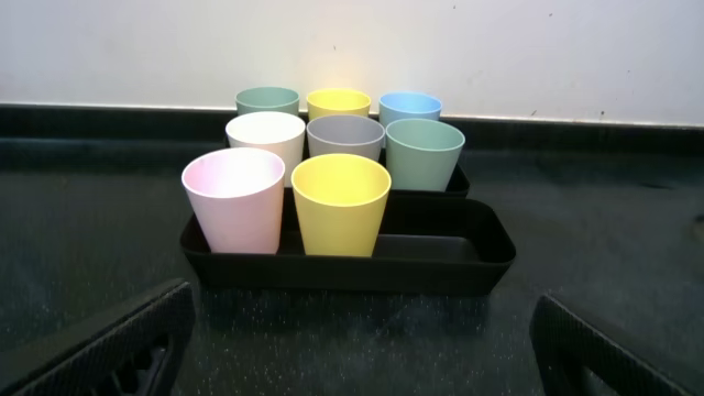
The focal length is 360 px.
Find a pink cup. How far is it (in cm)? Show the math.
Pixel: (231, 177)
Edge pixels: (231, 252), (233, 149)
Size in pixels = sqrt((233 - 231)^2 + (252 - 149)^2) = 103 px
Real size: about 8.6 cm
Depth = focal length * real size / size in pixels = 360 * 8.6 / 103 = 30.1 cm
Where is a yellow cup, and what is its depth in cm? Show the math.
Pixel: (341, 182)
Edge pixels: (341, 154), (341, 254)
Size in pixels = 254 - 154 = 100 px
Real size: about 8.3 cm
Depth = focal length * real size / size in pixels = 360 * 8.3 / 100 = 29.9 cm
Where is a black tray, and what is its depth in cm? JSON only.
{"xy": [446, 251], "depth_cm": 33.8}
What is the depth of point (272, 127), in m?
0.362
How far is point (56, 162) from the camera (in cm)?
44.5
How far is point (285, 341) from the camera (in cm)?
25.0
